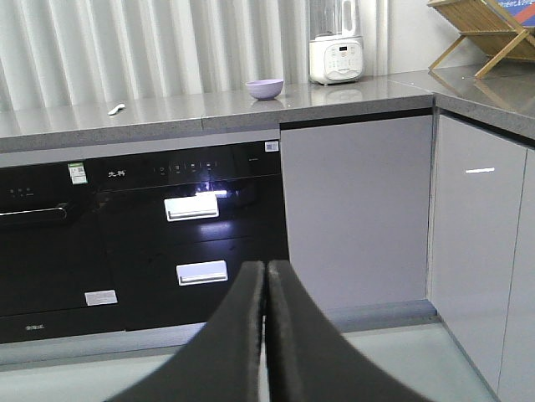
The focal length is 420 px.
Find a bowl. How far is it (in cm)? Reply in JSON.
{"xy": [265, 87], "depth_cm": 138.3}
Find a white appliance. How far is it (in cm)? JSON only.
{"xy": [336, 51], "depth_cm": 158.2}
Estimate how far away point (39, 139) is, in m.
1.217
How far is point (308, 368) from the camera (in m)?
0.068
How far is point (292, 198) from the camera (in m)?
1.332
